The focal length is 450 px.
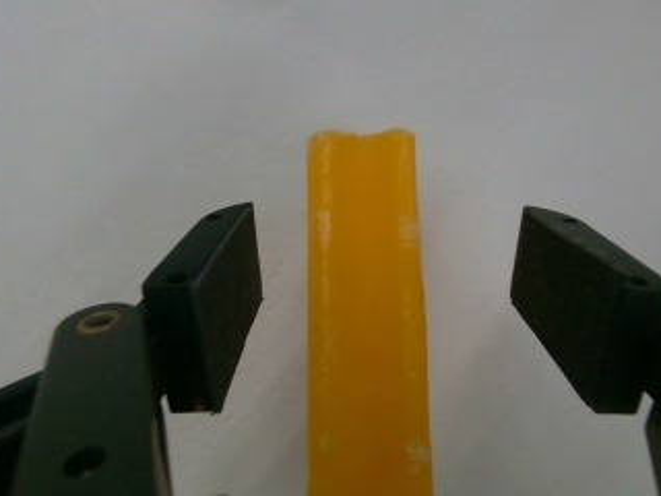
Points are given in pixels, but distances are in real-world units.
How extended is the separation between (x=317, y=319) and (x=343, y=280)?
0.45 inches

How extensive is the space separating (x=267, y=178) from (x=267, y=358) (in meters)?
0.072

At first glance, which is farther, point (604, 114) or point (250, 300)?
point (604, 114)

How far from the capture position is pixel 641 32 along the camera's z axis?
19.2 centimetres

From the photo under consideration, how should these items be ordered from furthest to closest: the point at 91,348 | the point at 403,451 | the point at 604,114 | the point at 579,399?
1. the point at 604,114
2. the point at 579,399
3. the point at 403,451
4. the point at 91,348

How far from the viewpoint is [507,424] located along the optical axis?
0.518 feet

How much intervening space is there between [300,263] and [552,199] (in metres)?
0.106

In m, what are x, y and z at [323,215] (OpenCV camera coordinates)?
(-0.002, -0.008, 0.113)

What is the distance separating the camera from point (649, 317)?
0.230 ft

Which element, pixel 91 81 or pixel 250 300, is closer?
pixel 250 300

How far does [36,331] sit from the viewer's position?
176 millimetres

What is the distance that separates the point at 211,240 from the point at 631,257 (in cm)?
7.8

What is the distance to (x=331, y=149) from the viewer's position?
0.382 ft

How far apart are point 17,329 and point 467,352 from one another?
0.171 m

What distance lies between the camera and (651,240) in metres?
0.172

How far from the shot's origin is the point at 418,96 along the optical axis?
192mm

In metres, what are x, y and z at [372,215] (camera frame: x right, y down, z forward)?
(0.011, -0.008, 0.112)

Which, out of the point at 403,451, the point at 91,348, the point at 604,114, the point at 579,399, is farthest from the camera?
the point at 604,114

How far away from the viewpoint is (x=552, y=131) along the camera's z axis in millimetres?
185

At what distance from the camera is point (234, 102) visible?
0.643ft

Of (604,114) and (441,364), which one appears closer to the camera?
(441,364)

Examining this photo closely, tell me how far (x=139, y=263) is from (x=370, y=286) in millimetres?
112

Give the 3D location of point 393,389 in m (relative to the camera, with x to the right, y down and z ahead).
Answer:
(0.014, 0.032, 0.101)
